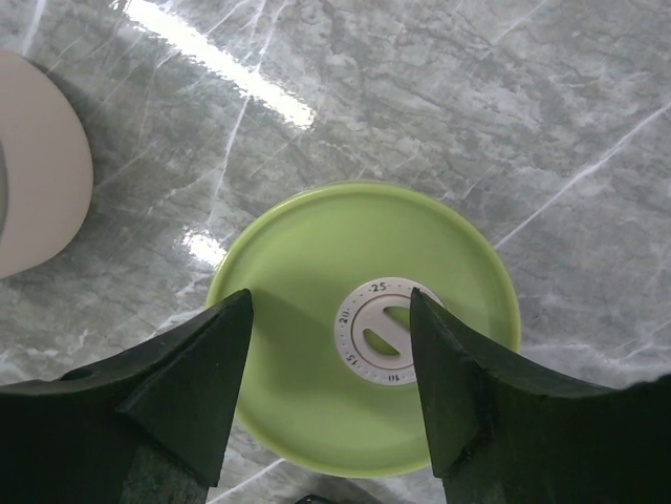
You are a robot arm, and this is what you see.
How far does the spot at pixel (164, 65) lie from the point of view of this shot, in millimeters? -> 200
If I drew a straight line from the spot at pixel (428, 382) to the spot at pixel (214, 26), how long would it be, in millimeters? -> 185
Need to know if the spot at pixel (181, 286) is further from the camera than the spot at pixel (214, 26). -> yes
